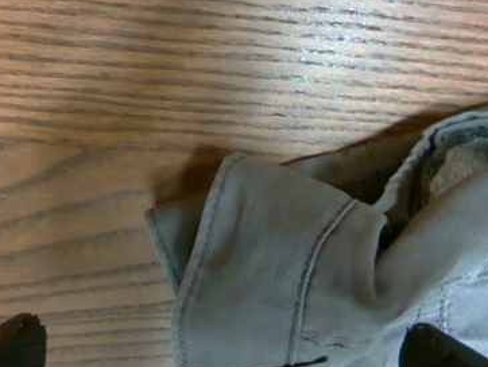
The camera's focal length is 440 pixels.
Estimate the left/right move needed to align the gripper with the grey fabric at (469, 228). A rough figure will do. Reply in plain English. The arm's lateral step to align the jaws with the grey fabric at (469, 228) is 3 in right.
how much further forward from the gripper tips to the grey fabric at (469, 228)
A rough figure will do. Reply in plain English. Along the gripper's pointing direction, the grey fabric at (469, 228) lies ahead of the fingertips by 2 in.
